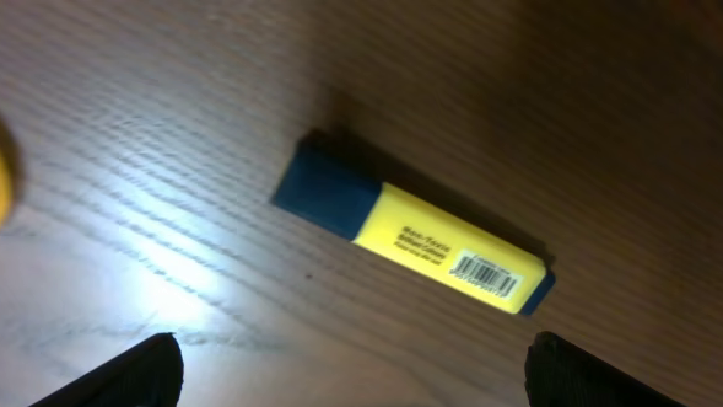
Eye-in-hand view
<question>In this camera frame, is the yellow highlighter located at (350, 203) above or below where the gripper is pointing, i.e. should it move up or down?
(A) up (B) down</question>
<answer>(A) up</answer>
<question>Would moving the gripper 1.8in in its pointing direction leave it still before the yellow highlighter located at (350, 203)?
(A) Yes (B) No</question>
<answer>(A) Yes</answer>
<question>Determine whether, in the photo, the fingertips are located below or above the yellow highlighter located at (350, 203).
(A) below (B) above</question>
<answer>(A) below</answer>
